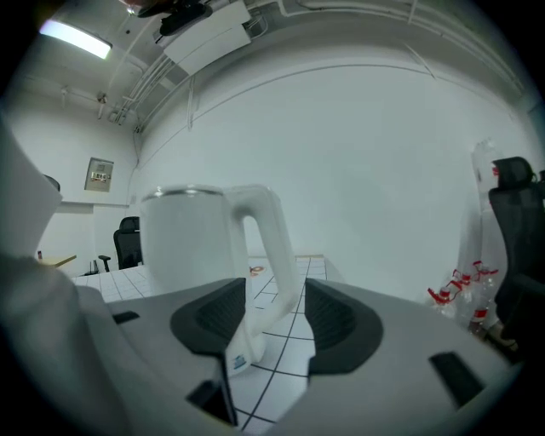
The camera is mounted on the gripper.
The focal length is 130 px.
Is the camera closer to the spot at 168,163 than to the spot at 373,183? Answer: no
Is the camera closer to the spot at 376,168 than to the spot at 241,152? Answer: yes
Is the camera closer to the spot at 182,149 than to the spot at 352,203? Answer: no
For this image, is the spot at 302,108 less than 0.4 m away from the camera? Answer: no
What's the spatial distance between the spot at 168,163 and the spot at 241,152 in meters? Just the number. Answer: 1.037
What's the distance between the spot at 182,149 and the spot at 373,183 in meters? Just the number. Answer: 1.638
